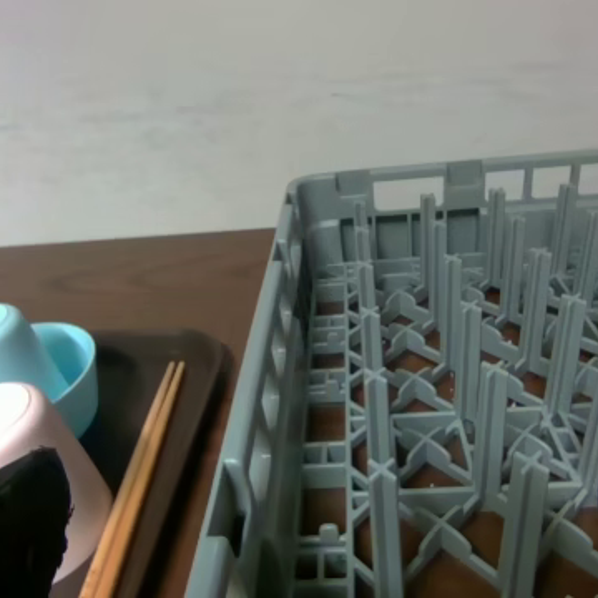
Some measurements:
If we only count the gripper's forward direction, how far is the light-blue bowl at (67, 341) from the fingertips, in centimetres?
25

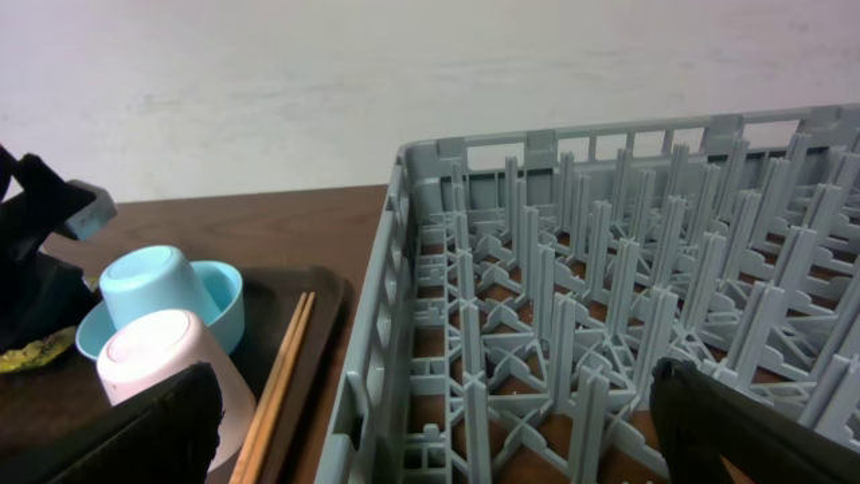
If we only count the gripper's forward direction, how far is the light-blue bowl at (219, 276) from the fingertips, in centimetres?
26

